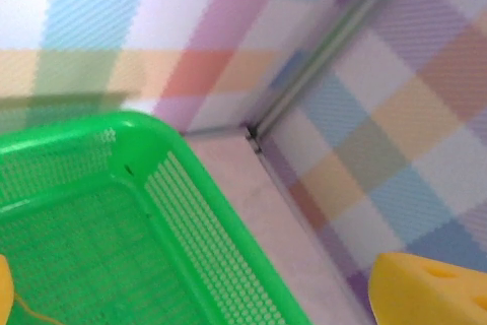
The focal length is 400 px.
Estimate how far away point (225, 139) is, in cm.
67.1
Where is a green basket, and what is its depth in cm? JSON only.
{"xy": [124, 244], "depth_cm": 46.7}
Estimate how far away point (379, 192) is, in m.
0.590
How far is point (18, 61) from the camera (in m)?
0.387
